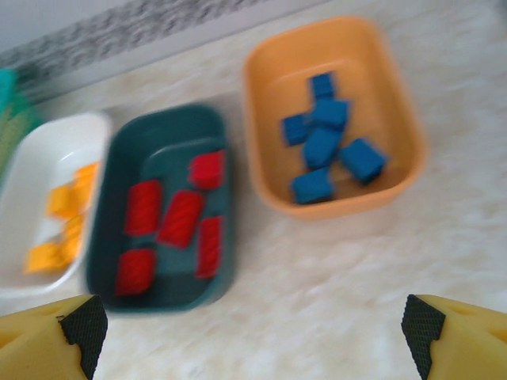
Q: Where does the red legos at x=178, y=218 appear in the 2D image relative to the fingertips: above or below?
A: Above.
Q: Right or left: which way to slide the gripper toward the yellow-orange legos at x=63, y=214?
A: Left.
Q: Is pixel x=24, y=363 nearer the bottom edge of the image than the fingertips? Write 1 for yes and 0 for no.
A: 1.
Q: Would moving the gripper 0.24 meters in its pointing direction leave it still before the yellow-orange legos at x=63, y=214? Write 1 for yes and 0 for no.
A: 1
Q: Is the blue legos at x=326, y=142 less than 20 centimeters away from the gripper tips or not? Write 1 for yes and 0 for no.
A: 0
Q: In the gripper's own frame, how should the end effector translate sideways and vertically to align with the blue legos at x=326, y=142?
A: 8.2 centimeters to the right / 2.8 centimeters down.
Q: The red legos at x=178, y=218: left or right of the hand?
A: Left.
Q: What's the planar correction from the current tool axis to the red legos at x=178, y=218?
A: 8.9 centimeters to the left / 11.7 centimeters down.
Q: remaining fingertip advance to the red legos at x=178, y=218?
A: 25.6 centimeters.
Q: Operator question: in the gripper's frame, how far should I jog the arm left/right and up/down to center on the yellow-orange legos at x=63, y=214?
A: 26.4 centimeters to the left / 14.1 centimeters down.
